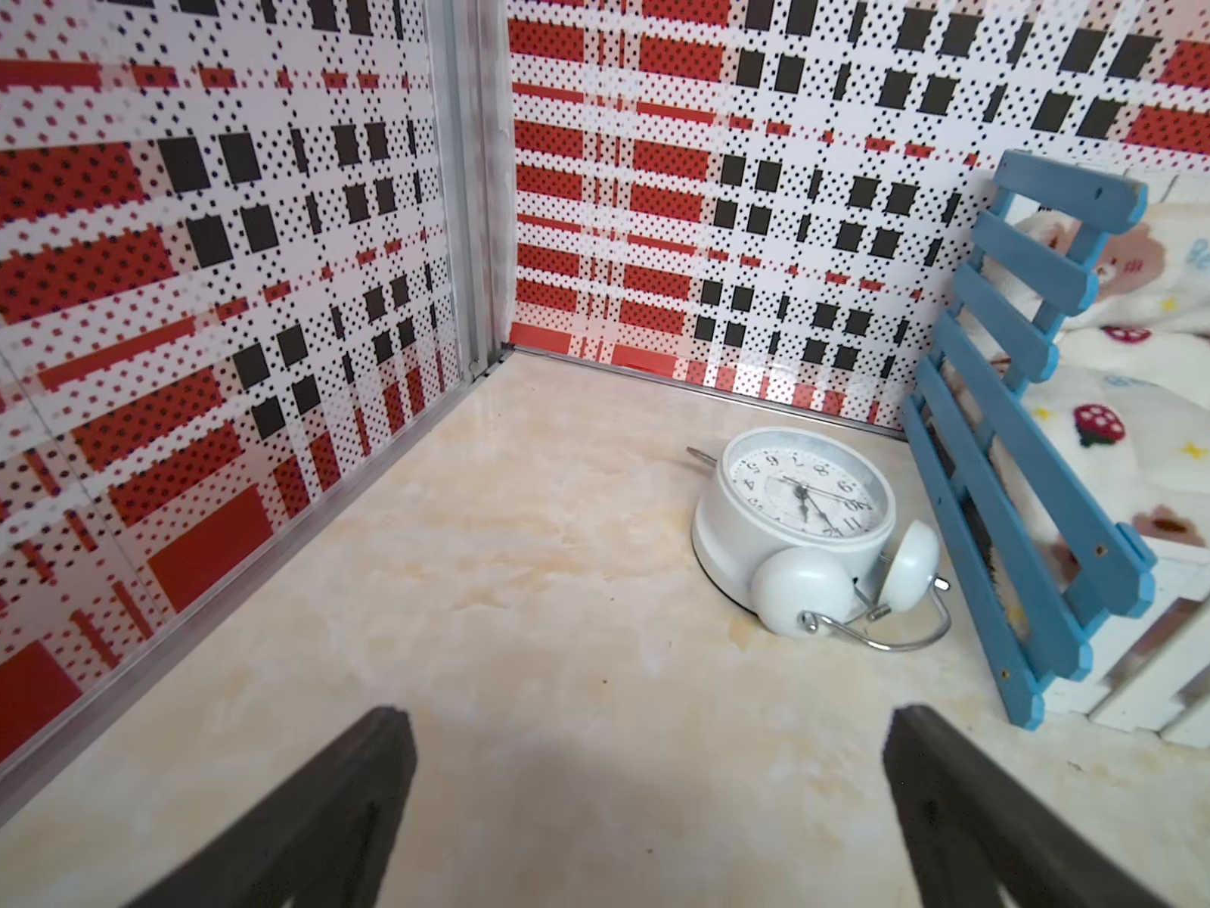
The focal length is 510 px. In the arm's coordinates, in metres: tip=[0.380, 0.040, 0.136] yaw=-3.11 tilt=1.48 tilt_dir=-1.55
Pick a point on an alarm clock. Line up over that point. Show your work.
Alarm clock: at (795, 518)
Where the gripper would land: below the image
Offset right in the image ≈ 0.093 m
Offset up in the image ≈ 0.165 m
Image right, in the arm's axes = (cos(yaw), sin(yaw)) = (cos(-3.11), sin(-3.11)) = (-1.000, -0.032)
Image up, in the arm's axes = (-sin(yaw), cos(yaw)) = (0.032, -1.000)
Move = offset right × image right + offset up × image up = 0.093 × (-1.000, -0.032) + 0.165 × (0.032, -1.000) = (-0.088, -0.168) m
Goal = tip + move = (0.380, 0.040) + (-0.088, -0.168) = (0.292, -0.128) m
Length of the move = √((-0.088)² + (-0.168)²) = 0.190 m
Lined up before moving (within 0.02 m)? 0.190 ≥ 0.02, so no
